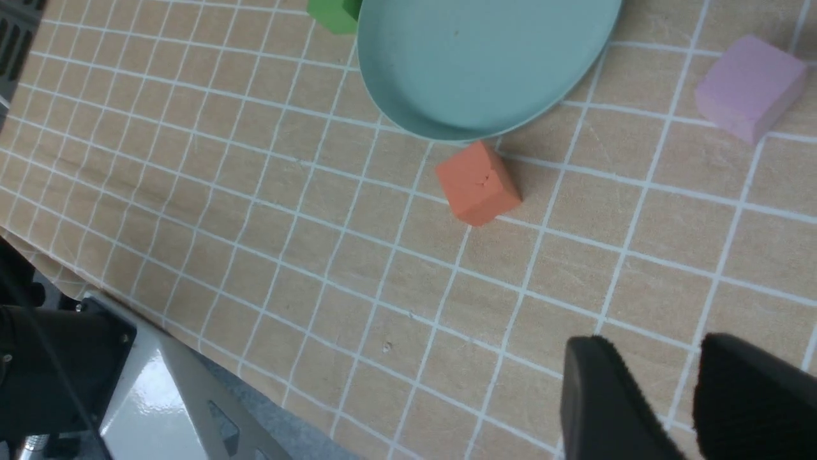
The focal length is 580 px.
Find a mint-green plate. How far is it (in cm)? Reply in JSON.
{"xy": [472, 62], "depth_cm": 39.4}
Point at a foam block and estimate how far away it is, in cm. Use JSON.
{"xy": [753, 84], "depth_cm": 27.9}
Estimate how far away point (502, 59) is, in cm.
38.3
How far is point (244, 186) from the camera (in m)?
0.477
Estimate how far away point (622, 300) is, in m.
0.323
